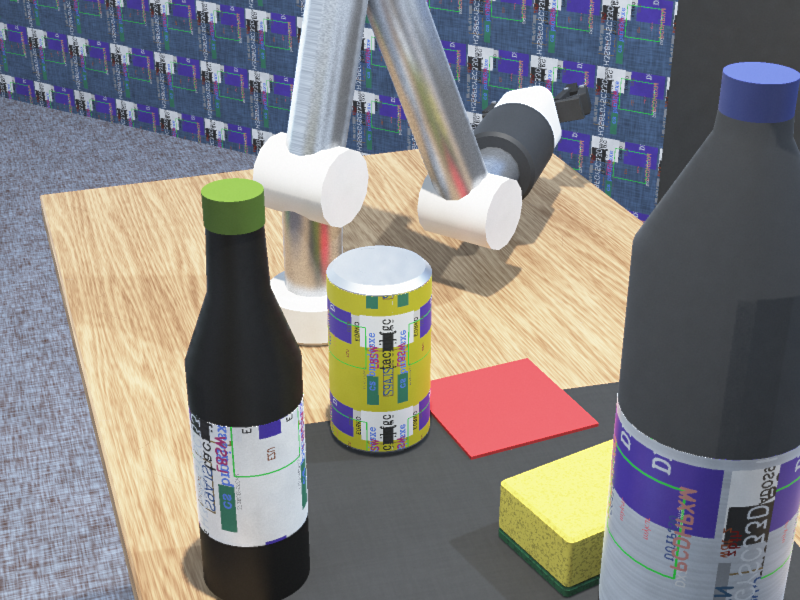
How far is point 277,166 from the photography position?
0.89 m

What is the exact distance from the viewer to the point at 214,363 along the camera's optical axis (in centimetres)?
61.1

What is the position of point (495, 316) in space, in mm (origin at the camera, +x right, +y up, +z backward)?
(75, -13, -976)

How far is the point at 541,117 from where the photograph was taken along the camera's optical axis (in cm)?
108.0

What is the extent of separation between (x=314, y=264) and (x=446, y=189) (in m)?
0.12

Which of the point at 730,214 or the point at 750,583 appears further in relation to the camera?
the point at 750,583

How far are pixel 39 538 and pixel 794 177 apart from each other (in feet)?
6.44

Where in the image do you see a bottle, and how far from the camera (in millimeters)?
[713, 365], 509 millimeters

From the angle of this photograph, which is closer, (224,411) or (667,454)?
(667,454)

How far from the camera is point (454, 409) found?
0.85 metres

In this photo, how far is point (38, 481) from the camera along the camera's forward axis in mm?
2377

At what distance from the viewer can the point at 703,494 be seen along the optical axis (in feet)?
1.76

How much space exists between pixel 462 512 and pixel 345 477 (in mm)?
80

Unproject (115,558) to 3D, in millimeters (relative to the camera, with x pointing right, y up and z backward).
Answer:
(-499, -454, -2174)

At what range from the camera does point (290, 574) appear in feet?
2.21

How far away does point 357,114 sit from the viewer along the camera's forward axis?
144.58 inches

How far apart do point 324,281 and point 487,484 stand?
0.23m
